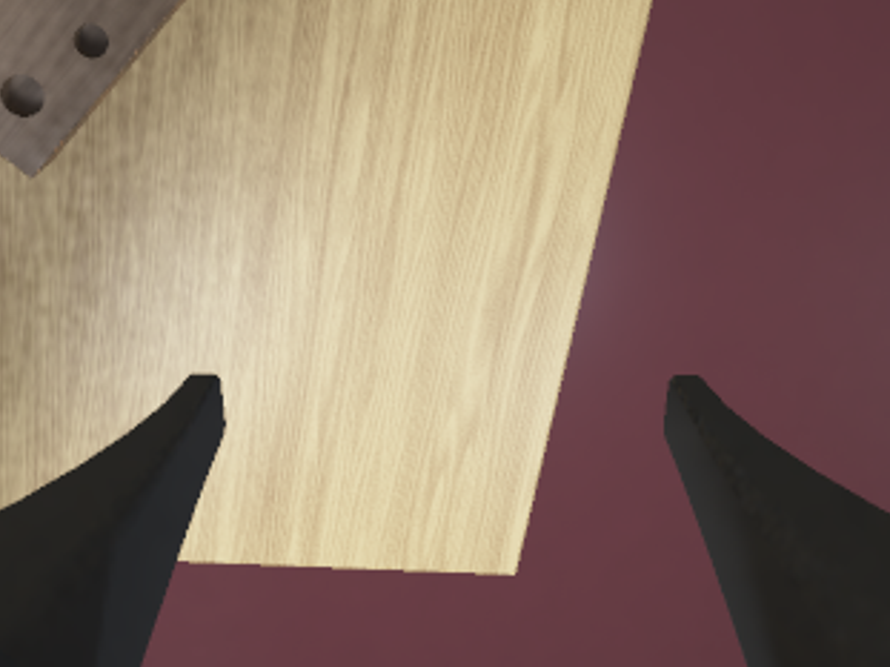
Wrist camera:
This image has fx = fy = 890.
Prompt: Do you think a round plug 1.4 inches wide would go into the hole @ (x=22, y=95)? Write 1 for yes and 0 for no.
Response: 0

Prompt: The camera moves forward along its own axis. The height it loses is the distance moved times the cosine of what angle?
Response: 24 degrees.

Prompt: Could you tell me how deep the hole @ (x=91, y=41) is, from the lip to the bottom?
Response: 0.5 inches.

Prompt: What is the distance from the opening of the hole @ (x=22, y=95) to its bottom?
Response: 0.5 inches.

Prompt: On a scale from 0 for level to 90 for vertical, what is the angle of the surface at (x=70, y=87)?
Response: 0 degrees.

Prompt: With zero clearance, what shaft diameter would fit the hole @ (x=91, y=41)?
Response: 0.5 inches.

